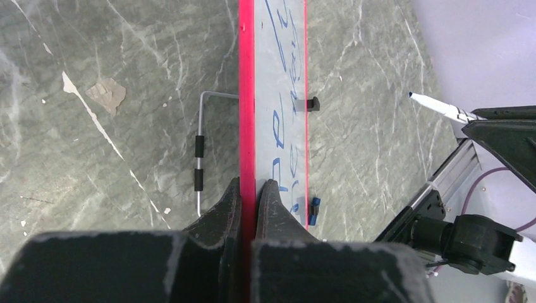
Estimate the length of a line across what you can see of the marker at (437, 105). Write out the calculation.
True size ≈ 5.0 cm
Endpoints: (409, 94), (471, 120)
Apparent size = sqrt((471 - 409)^2 + (120 - 94)^2) = 67 px
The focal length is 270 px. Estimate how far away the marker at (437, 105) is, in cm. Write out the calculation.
Depth = focal length * true size / apparent size = 270 * 5.0 / 67 = 20.1 cm
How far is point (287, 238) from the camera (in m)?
0.073
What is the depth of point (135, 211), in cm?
29.7
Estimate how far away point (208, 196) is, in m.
0.337
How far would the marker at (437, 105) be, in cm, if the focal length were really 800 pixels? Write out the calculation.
Depth = focal length * true size / apparent size = 800 * 5.0 / 67 = 59.7 cm
